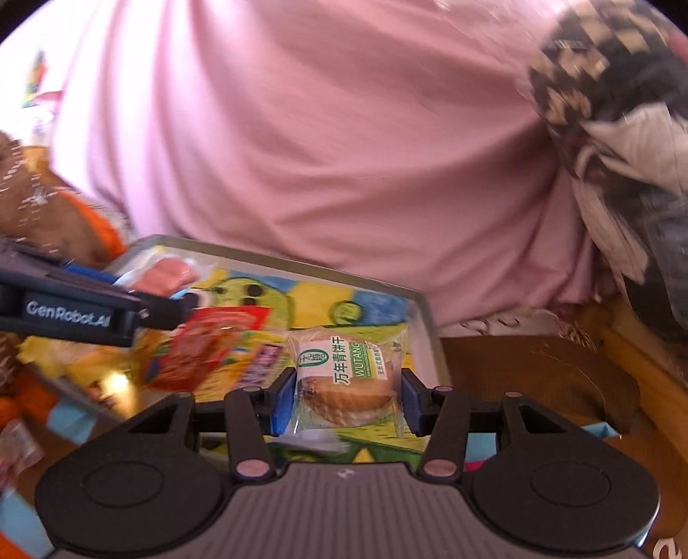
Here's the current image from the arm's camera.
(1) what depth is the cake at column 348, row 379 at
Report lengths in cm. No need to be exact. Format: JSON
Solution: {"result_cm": 13}
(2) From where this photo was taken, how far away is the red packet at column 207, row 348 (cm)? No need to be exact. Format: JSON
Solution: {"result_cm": 23}
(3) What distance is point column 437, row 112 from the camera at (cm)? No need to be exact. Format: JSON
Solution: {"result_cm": 35}
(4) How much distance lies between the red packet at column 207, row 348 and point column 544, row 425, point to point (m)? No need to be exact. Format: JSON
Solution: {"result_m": 0.23}
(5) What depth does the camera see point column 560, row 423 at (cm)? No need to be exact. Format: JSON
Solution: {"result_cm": 6}
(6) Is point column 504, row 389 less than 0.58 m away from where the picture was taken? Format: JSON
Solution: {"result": true}
